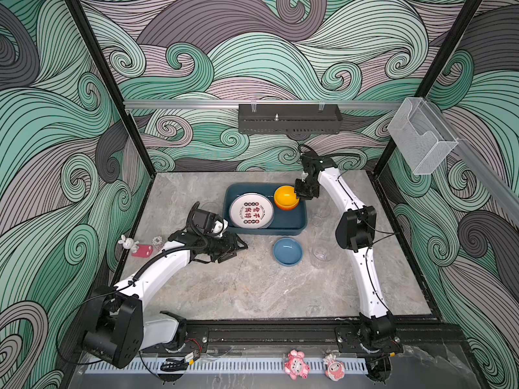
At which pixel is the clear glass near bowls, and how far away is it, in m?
(322, 253), 0.931 m
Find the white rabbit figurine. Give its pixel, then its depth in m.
(127, 242), 0.890 m
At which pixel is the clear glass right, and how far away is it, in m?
(319, 211), 1.066 m
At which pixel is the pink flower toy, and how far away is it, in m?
(295, 365), 0.674 m
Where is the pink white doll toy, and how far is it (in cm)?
(334, 369), 67.1 cm
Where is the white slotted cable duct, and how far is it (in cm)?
(138, 365), 70.7 cm
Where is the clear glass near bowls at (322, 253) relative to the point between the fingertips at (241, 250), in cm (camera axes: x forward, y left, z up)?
10.6, -31.5, -3.9
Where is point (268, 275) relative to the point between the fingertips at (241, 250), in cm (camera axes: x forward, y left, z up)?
6.7, -10.0, -11.2
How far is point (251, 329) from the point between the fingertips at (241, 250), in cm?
25.7
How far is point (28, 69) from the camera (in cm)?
59.5
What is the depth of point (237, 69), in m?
0.90
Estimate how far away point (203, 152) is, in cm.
121.4
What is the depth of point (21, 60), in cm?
57.6
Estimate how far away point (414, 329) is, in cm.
78.0
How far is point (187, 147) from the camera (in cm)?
117.2
